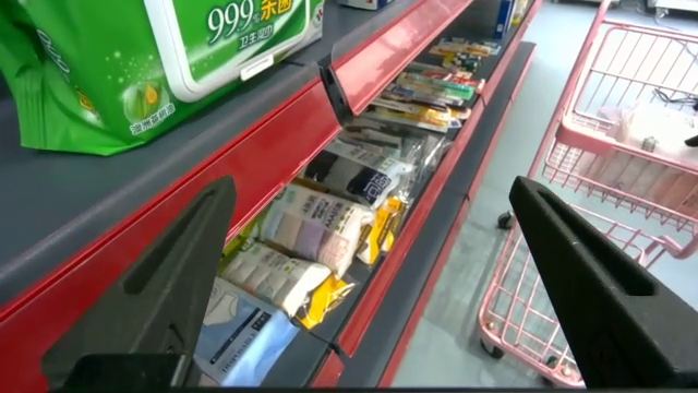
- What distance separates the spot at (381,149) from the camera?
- 772 millimeters
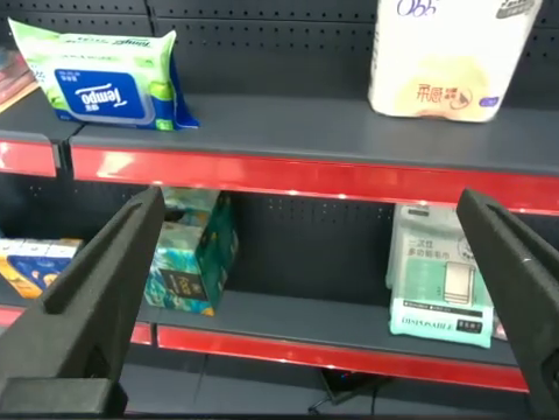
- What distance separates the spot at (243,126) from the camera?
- 453 millimeters
